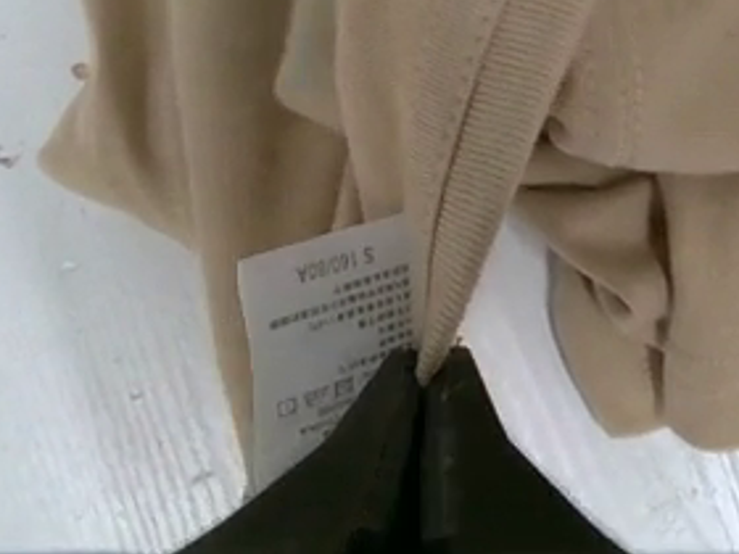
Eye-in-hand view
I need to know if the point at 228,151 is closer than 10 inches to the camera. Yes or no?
yes
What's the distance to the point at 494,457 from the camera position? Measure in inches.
Approximately 4.0 inches.
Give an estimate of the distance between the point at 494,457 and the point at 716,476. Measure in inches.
About 5.2 inches apart.
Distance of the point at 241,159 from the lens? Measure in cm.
Close to 20.7 centimetres.
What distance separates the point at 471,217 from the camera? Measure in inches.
It's roughly 5.6 inches from the lens.
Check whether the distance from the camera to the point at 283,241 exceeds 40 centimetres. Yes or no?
no
